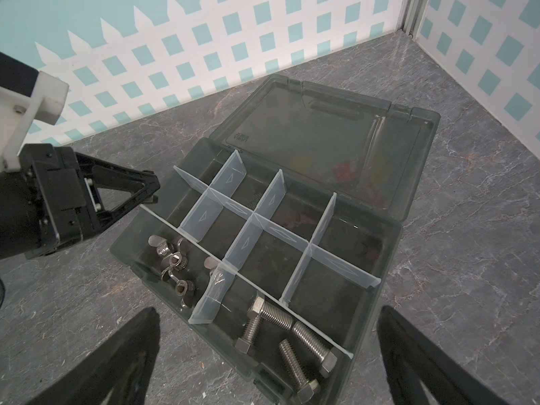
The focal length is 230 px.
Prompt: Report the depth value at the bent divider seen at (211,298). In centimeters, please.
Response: 24.9 cm.

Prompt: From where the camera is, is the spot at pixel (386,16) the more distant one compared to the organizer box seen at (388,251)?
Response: Yep.

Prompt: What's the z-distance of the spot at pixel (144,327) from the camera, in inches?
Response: 3.4 in.

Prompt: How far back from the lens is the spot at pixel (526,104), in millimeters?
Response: 329 mm.

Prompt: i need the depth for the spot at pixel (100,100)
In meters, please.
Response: 0.475 m.

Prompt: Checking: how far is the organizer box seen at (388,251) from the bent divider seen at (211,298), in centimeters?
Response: 19.7 cm.

